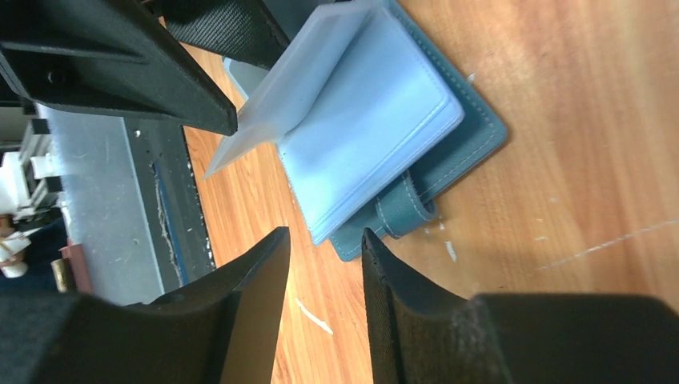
* **the spot at pixel [492, 150] observed depth:** 12.7 centimetres.
* **closest to lens, the spot at pixel [391, 104] or the spot at pixel [244, 326]:** The spot at pixel [244, 326].
* **the spot at pixel [545, 52] / the spot at pixel [391, 104] distance:** 5.5 centimetres.
* **the spot at pixel [523, 159] depth from viewpoint:** 12.3 centimetres.
* **line length the spot at pixel [447, 167] to the spot at pixel [523, 159]:** 2.6 centimetres.
* **larger camera distance the spot at pixel [545, 52] or the spot at pixel [395, 278]:** The spot at pixel [545, 52].
* **depth at the spot at pixel [447, 167]:** 13.5 centimetres.
